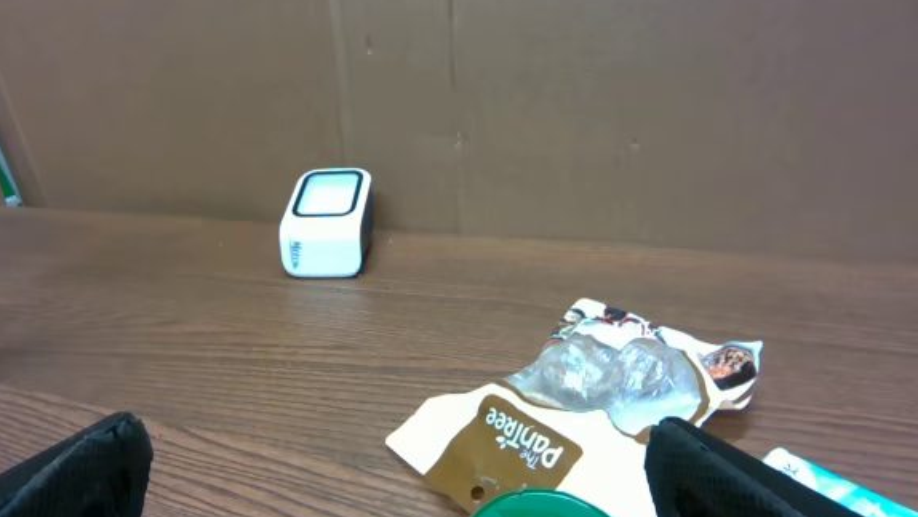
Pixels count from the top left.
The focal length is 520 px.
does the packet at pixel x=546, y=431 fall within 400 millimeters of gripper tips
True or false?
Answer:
True.
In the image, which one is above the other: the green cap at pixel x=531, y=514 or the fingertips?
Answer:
The fingertips.
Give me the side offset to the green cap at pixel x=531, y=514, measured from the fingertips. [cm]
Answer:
right: 4.8
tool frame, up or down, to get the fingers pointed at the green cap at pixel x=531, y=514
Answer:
down
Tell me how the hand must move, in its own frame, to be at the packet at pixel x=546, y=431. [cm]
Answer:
right: 8.1, down: 14.3, forward: 15.3
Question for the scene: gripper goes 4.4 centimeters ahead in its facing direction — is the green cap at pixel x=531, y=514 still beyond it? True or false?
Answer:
True.
